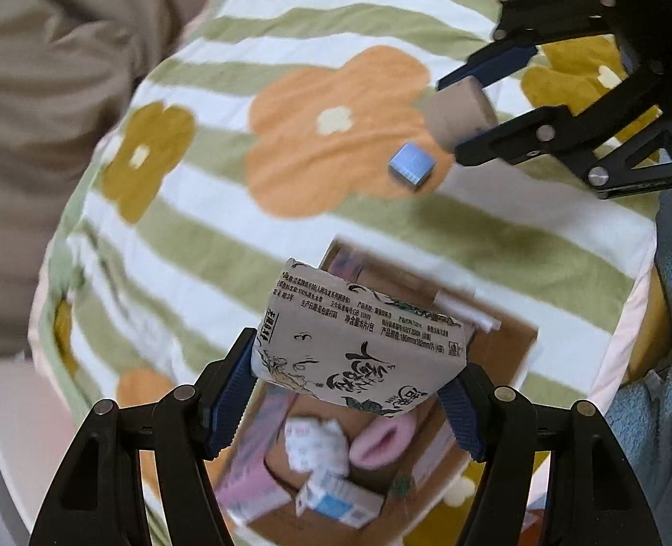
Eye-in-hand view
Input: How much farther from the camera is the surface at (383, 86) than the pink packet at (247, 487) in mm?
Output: 56 millimetres
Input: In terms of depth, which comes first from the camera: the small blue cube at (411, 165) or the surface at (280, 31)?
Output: the small blue cube at (411, 165)
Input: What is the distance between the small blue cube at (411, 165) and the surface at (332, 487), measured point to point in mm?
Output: 368 millimetres
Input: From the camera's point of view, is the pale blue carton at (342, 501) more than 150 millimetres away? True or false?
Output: true
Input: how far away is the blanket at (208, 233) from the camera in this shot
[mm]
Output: 394 millimetres
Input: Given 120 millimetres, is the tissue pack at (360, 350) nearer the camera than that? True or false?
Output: true
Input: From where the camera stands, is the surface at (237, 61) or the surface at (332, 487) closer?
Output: the surface at (332, 487)
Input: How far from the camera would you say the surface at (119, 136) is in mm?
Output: 498 millimetres
